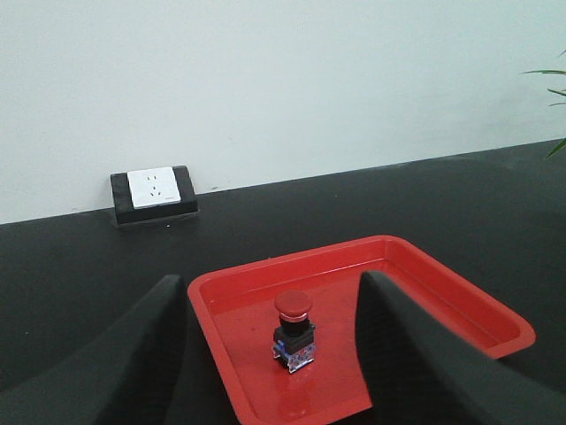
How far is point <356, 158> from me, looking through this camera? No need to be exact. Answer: 1.06 m
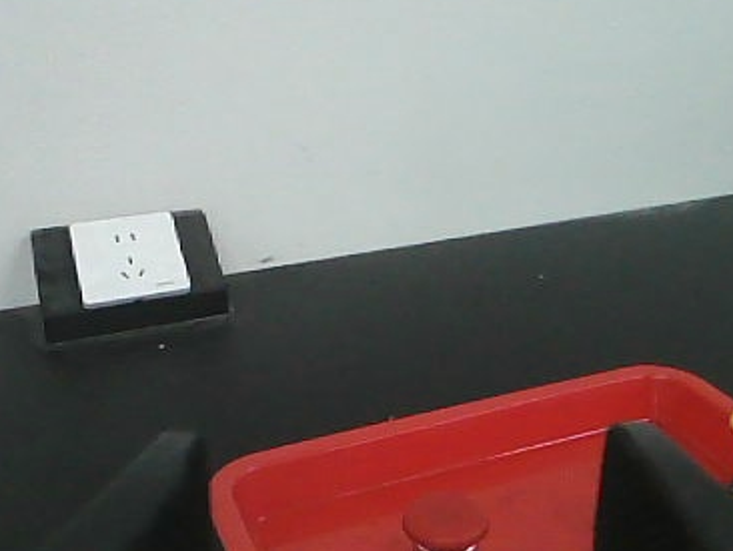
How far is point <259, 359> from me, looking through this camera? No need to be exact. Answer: 0.77 m
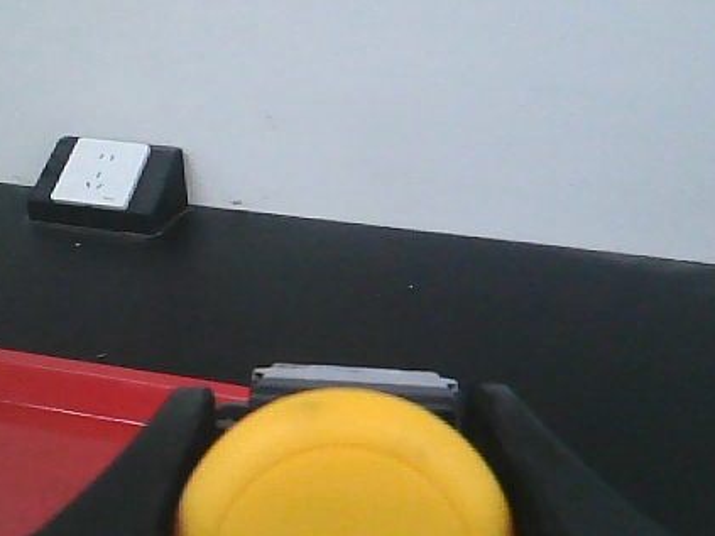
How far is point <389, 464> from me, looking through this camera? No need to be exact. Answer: 0.10 m
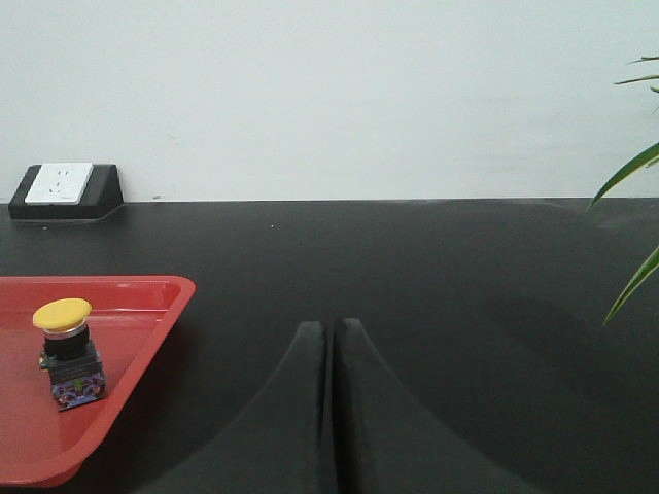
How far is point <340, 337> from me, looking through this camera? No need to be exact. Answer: 0.11 m
